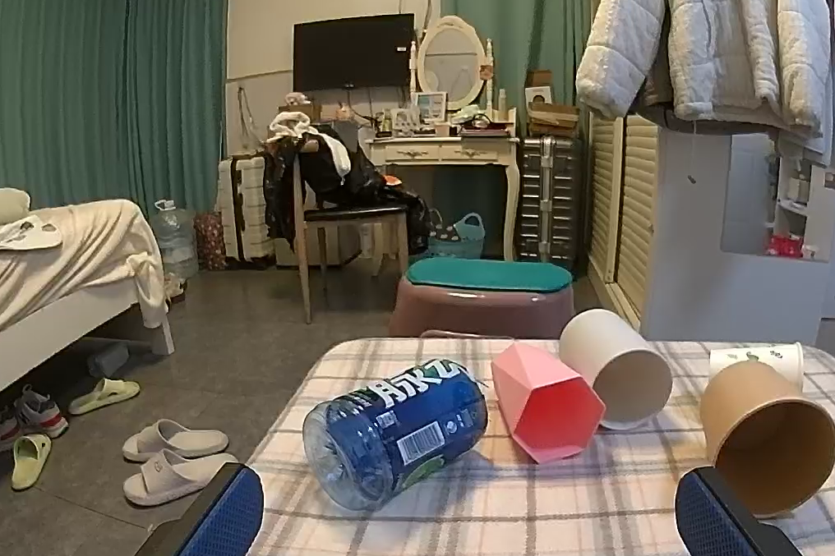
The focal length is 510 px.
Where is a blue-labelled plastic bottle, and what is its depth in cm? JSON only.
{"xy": [397, 432], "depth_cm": 28.9}
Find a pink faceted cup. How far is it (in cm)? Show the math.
Pixel: (545, 414)
Endpoints: (509, 433), (573, 370)
Span in pixels = sqrt((573 - 509)**2 + (433 - 370)**2) = 90 px
True span ~ 6.0 cm
Distance from the camera = focal length * true span / span in pixels = 510 * 6.0 / 90 = 34.0 cm
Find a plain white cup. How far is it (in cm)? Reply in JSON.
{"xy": [617, 369], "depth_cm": 36.3}
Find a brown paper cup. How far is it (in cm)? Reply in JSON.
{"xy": [765, 432], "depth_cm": 31.9}
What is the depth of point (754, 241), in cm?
139.4
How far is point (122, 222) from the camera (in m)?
1.335
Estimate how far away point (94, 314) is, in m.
1.242
